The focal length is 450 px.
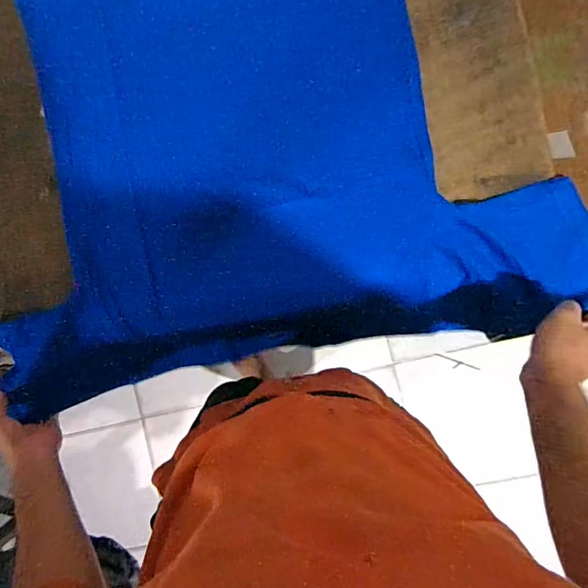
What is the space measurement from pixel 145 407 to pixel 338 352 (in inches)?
25.10

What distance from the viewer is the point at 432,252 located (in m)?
0.639

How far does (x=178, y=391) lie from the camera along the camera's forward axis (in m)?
1.360

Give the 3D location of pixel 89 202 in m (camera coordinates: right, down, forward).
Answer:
(-0.294, -0.127, 0.591)

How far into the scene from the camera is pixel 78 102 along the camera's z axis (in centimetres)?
59.8

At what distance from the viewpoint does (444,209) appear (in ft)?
2.056

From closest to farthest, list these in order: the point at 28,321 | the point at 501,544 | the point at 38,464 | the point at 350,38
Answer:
1. the point at 501,544
2. the point at 38,464
3. the point at 28,321
4. the point at 350,38

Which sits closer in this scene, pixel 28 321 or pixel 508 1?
pixel 28 321

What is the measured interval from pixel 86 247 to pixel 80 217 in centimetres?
4.3

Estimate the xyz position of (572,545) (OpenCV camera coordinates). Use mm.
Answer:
(236, 225, 438)

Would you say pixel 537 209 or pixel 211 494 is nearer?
pixel 211 494

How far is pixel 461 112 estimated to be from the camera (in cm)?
63.2

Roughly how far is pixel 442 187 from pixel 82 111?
498 millimetres

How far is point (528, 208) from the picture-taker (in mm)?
632

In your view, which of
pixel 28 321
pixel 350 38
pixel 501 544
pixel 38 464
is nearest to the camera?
pixel 501 544

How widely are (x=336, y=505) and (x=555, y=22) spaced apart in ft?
2.164

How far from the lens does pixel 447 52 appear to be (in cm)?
63.0

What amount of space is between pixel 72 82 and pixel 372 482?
63.2cm

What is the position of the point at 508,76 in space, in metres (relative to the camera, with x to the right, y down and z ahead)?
(0.260, -0.274, 0.641)

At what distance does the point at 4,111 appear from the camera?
1.941 ft

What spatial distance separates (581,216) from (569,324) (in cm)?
16.5

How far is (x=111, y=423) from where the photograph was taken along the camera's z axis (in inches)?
54.67
